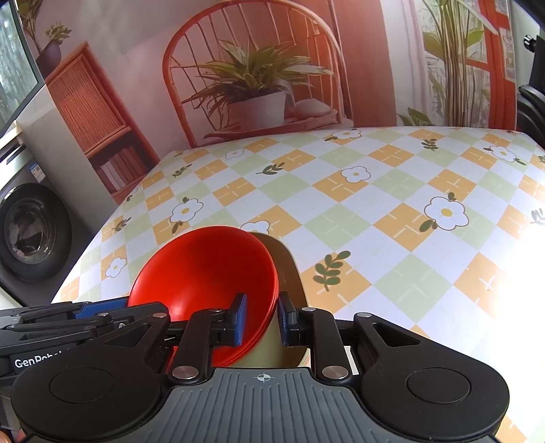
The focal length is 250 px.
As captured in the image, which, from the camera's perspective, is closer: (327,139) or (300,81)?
(327,139)

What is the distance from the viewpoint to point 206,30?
15.59 inches

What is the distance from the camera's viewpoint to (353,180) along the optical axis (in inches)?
12.68

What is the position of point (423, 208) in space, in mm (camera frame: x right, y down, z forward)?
(190, -35, 252)

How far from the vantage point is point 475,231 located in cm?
20.5

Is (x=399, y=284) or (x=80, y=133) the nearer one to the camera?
(x=399, y=284)

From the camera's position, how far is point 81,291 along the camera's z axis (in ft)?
1.071

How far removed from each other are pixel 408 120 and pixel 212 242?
0.579 m

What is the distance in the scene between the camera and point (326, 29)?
381 mm

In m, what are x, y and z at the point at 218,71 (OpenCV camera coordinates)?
(-0.095, -0.375, 0.480)

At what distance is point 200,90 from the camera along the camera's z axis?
0.517 m

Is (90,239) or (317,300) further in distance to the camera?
(90,239)

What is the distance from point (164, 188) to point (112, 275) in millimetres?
209

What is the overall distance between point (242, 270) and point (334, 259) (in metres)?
0.109

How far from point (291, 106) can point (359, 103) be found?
16.3 cm

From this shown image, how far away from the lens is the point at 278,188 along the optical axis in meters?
0.357

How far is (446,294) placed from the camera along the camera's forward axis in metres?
0.179
